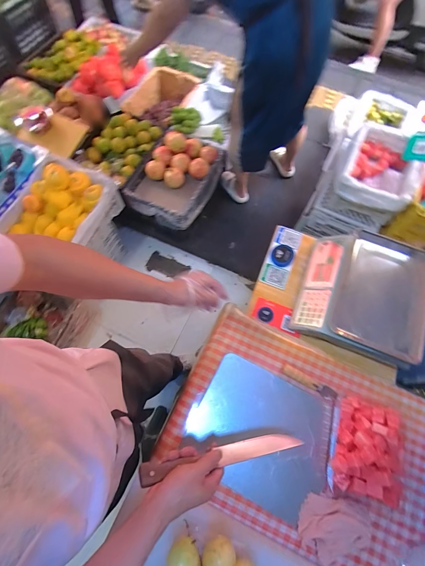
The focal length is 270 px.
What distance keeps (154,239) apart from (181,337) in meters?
0.628

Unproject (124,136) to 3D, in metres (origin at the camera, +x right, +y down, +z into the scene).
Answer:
(-0.462, -0.771, 1.443)

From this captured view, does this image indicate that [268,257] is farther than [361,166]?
No

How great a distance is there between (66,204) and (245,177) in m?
0.996

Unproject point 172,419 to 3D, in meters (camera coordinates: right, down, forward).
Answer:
(-0.087, 0.294, 0.591)

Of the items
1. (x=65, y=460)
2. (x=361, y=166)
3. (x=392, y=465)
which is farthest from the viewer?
(x=361, y=166)

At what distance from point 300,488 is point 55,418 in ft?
1.612

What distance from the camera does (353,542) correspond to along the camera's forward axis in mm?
507

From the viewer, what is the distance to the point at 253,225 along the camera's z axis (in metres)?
1.725

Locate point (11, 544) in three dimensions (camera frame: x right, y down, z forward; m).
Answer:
(-0.172, 0.224, 0.235)

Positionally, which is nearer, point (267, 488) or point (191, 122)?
point (267, 488)

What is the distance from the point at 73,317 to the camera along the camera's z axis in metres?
1.284

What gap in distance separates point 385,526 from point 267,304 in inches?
21.58

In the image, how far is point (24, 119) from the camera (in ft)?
4.518

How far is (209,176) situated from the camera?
1490 mm

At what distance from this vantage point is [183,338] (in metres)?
1.534

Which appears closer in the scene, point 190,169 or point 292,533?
point 292,533

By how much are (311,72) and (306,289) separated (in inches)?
35.34

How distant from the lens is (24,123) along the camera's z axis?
54.21 inches

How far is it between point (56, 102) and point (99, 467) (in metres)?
1.821

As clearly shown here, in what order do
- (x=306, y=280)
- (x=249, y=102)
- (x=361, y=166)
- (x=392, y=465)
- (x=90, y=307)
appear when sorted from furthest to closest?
(x=90, y=307) > (x=361, y=166) > (x=249, y=102) > (x=306, y=280) > (x=392, y=465)

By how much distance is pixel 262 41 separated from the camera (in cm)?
95.5

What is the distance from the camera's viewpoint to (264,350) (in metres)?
0.644
